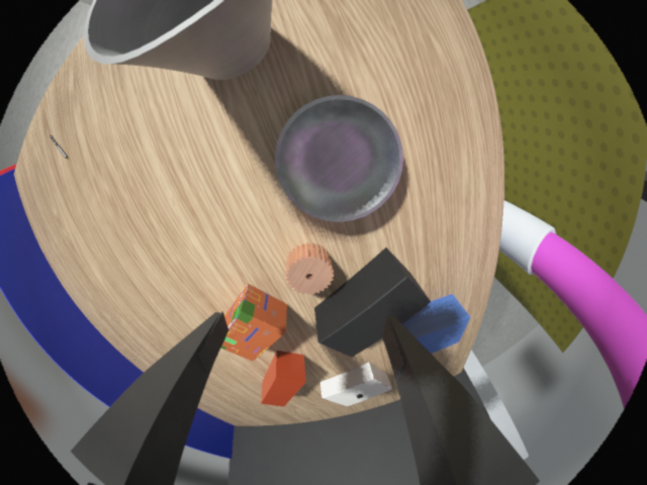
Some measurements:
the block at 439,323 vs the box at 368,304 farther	The block.
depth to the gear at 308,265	168 millimetres.
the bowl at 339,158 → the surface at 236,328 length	169 millimetres.
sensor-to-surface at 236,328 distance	173 millimetres.
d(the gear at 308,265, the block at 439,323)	169 millimetres.
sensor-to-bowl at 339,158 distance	149 millimetres.
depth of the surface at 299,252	176 millimetres.
